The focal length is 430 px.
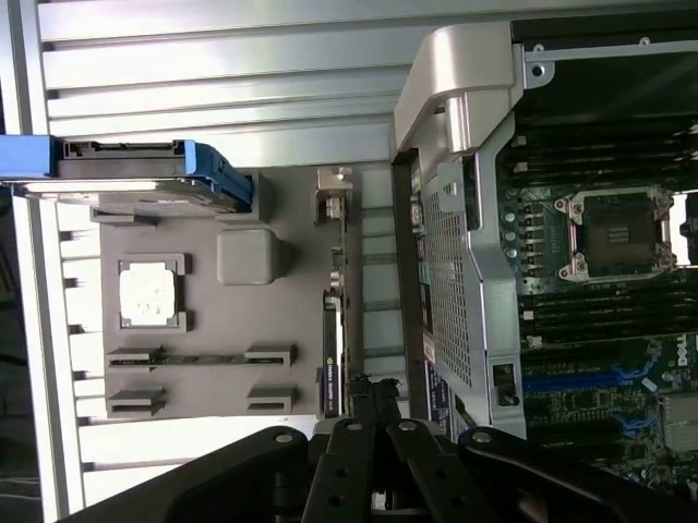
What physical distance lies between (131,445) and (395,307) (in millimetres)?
258

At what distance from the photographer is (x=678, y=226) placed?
0.338m

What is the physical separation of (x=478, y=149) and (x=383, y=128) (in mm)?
171

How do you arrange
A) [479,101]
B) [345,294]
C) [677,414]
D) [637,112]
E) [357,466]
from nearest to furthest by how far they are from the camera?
[357,466], [479,101], [345,294], [637,112], [677,414]

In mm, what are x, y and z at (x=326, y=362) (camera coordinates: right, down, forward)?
(-14, 64, 287)

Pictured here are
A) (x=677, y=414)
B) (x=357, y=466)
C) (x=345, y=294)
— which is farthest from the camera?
(x=677, y=414)

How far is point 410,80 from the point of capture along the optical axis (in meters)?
0.244

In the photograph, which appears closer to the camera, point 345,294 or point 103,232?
point 345,294

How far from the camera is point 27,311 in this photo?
14.25 inches

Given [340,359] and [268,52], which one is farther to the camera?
[268,52]

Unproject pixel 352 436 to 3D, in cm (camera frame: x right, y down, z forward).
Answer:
(0.1, 4.1, 10.3)

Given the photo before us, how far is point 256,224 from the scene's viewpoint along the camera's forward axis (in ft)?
1.164

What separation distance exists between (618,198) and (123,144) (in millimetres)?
358

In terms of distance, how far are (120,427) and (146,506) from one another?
348 millimetres

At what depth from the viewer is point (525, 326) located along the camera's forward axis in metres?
0.338

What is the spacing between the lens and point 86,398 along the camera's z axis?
0.367 meters

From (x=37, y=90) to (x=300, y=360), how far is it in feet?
1.047

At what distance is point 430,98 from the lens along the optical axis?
0.207m

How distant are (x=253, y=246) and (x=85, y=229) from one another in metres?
0.229

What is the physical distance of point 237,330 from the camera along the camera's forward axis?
1.181 feet

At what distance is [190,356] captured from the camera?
355mm

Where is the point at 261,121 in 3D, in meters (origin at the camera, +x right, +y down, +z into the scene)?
(-0.073, -0.123, 0.363)

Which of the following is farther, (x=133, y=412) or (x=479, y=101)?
(x=133, y=412)
